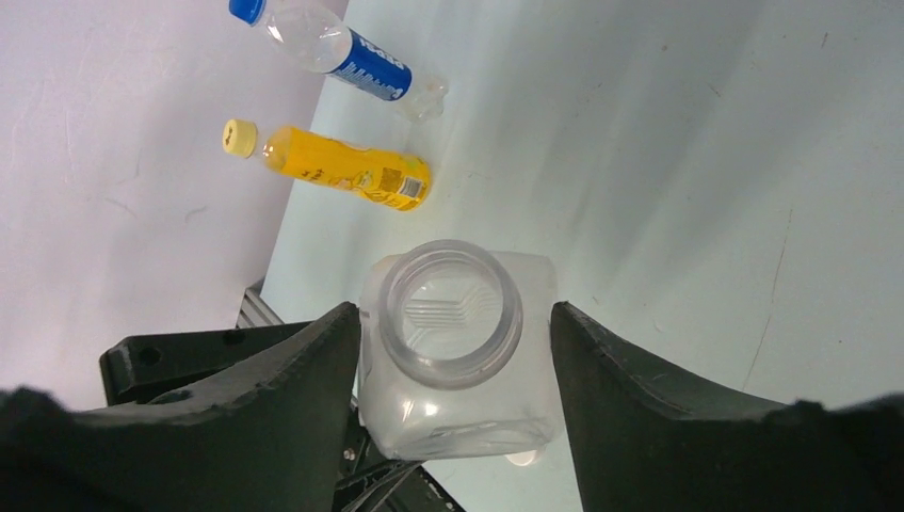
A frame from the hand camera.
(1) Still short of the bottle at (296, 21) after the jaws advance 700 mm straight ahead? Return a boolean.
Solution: false
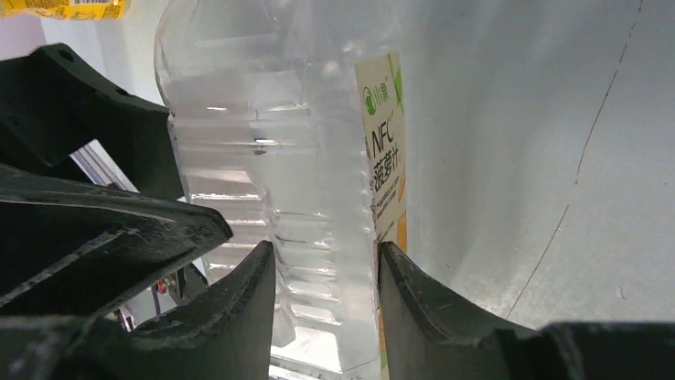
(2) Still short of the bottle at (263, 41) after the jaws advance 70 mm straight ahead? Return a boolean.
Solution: false
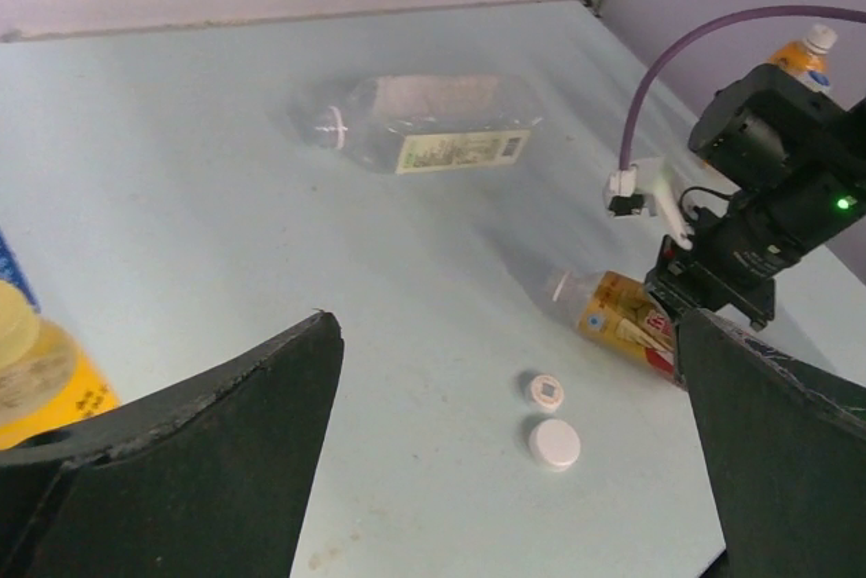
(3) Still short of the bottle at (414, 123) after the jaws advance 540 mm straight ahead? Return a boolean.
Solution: false
